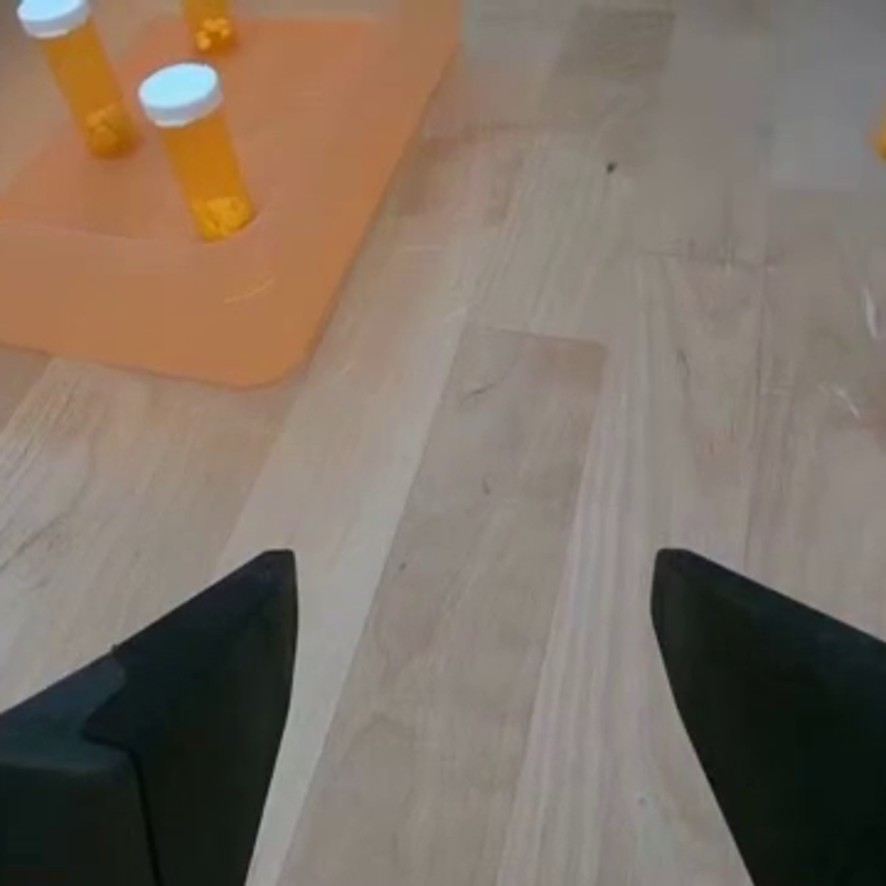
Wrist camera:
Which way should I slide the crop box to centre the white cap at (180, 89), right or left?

left

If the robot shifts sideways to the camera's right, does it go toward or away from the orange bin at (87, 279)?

away from

